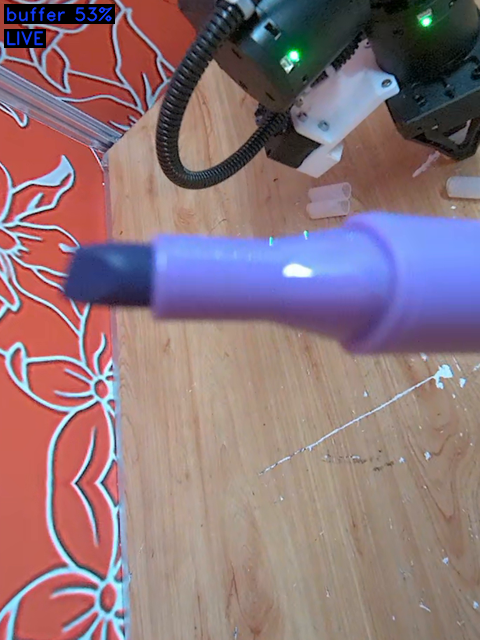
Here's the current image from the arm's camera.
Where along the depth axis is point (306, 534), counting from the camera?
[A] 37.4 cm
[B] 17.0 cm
[A] 37.4 cm
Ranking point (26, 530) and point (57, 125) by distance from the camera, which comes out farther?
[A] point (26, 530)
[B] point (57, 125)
[B] point (57, 125)
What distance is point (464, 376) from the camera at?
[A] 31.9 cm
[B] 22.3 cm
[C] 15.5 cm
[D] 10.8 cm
[A] 31.9 cm
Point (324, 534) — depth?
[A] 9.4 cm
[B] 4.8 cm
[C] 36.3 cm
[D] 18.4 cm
[C] 36.3 cm
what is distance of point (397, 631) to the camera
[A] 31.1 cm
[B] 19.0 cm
[A] 31.1 cm
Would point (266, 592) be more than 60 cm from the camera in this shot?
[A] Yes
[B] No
[B] No
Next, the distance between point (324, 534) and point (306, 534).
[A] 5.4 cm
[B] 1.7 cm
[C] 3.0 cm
[B] 1.7 cm
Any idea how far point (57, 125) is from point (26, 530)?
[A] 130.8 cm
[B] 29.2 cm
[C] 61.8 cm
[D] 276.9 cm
[C] 61.8 cm
